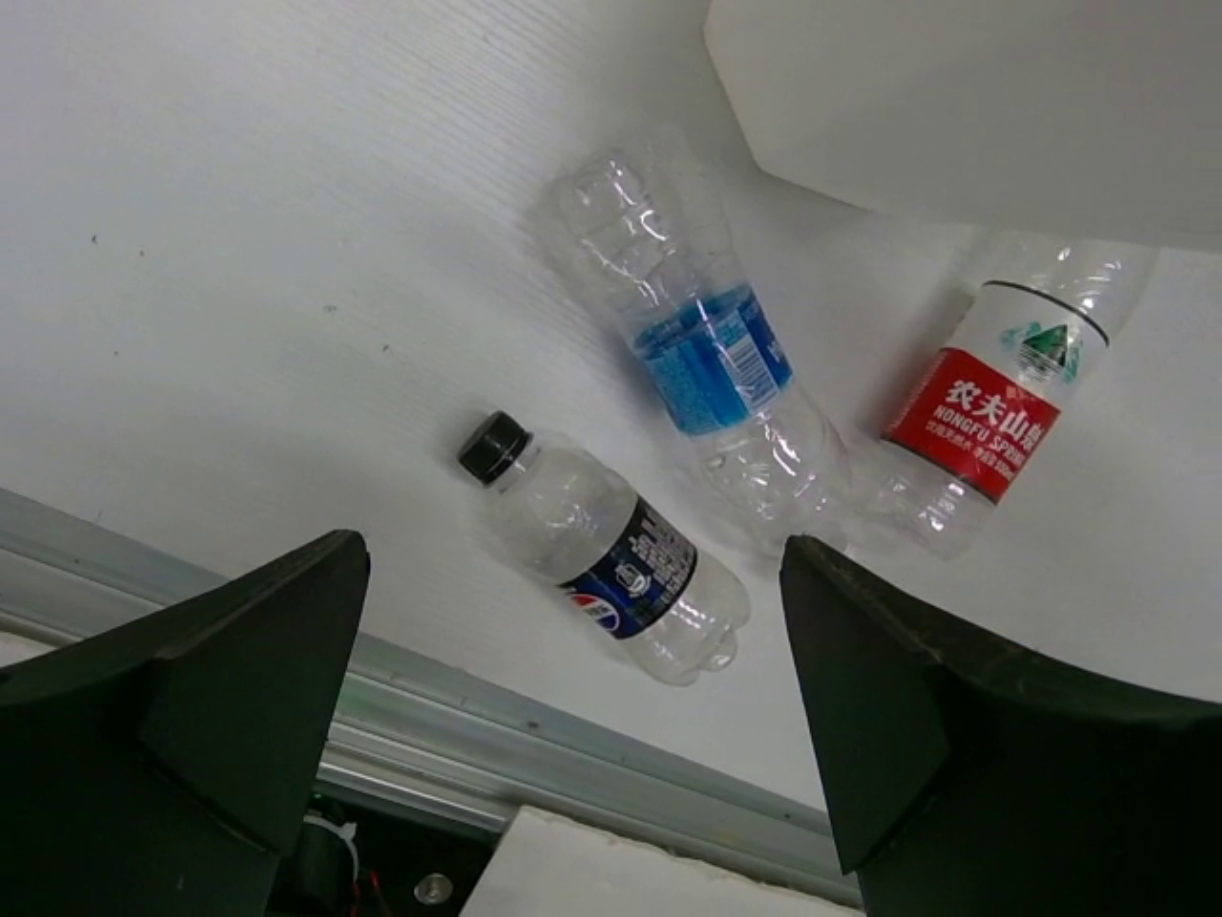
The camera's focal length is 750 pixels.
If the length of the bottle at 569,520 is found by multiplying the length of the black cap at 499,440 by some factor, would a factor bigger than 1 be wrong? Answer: No.
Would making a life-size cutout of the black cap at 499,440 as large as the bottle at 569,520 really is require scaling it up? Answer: Yes.
